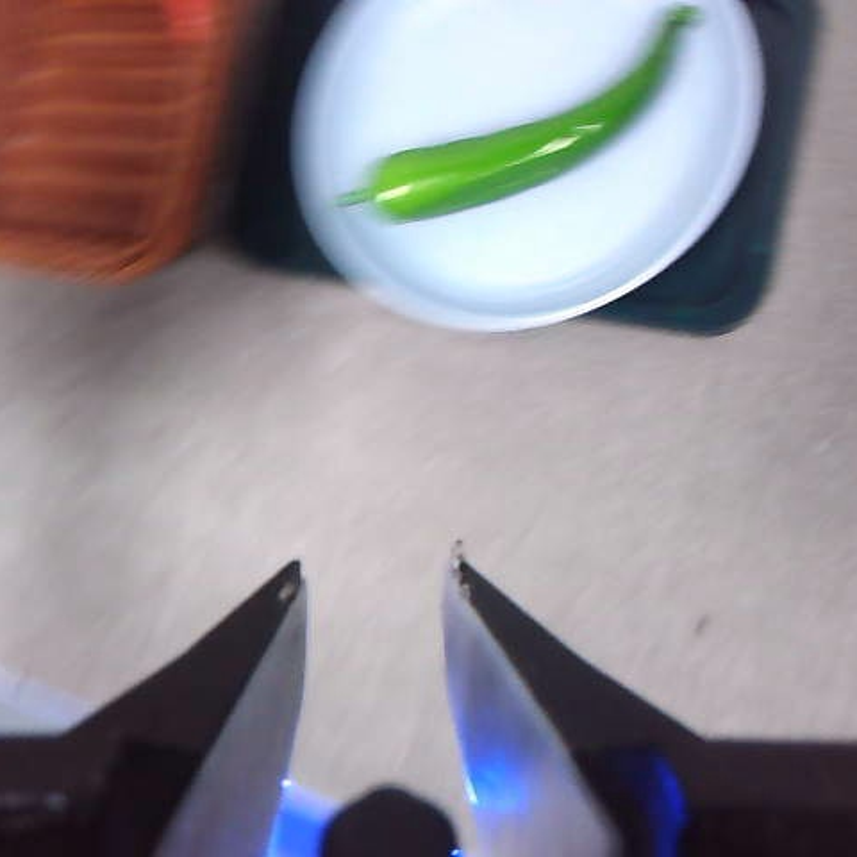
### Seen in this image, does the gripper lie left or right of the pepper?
left

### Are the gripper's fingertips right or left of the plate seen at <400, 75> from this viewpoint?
left

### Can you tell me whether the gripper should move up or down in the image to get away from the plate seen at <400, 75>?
down

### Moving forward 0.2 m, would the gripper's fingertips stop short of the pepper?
yes

